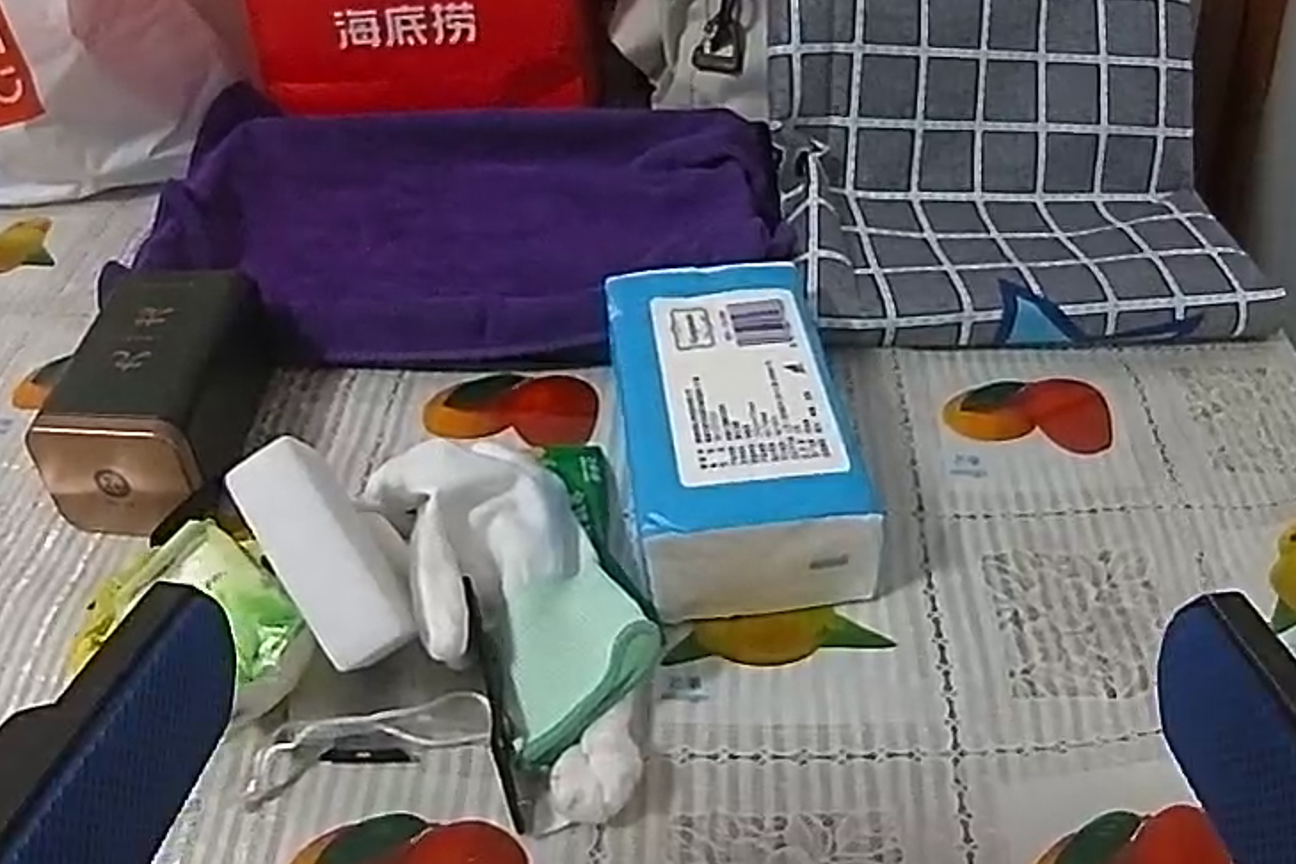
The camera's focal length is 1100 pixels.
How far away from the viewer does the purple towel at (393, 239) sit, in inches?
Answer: 24.8
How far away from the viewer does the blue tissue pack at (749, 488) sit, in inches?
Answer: 15.6
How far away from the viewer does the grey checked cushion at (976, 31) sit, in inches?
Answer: 24.6
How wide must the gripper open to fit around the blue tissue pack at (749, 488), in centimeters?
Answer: 8.9
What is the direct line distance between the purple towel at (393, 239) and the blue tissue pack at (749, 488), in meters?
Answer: 0.323
